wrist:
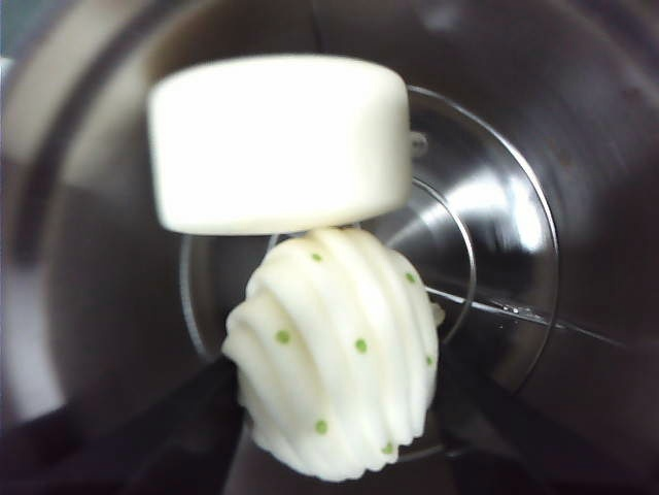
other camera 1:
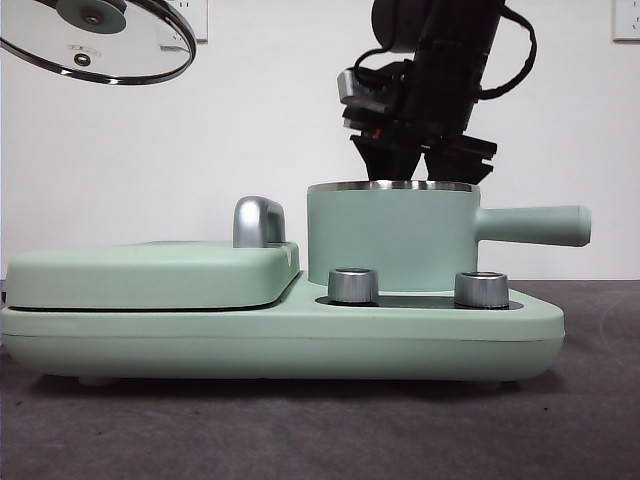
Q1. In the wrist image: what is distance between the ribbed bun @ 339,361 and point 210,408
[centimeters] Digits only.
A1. 2.7

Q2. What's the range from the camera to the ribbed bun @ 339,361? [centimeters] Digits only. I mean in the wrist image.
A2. 9.3

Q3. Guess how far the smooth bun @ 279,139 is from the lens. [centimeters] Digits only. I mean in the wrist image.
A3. 9.3

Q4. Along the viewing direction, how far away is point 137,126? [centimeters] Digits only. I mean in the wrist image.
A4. 11.0

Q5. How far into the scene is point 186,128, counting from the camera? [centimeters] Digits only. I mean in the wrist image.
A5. 9.5

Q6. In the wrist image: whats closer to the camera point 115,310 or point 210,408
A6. point 210,408

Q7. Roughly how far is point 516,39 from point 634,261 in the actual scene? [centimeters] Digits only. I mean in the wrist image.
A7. 6.0

